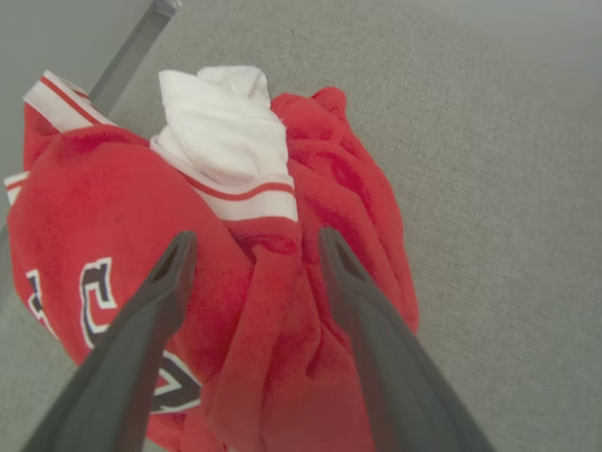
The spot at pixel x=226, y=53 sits 21.9 cm from the camera.
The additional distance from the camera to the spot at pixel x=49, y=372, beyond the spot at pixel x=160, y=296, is 9.1 cm.
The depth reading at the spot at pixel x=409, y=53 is 23.4 cm.
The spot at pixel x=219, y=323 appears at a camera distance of 10.9 cm.
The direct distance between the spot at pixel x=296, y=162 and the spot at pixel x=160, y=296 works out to 10.3 cm.
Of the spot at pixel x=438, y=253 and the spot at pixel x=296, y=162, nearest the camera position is the spot at pixel x=296, y=162.
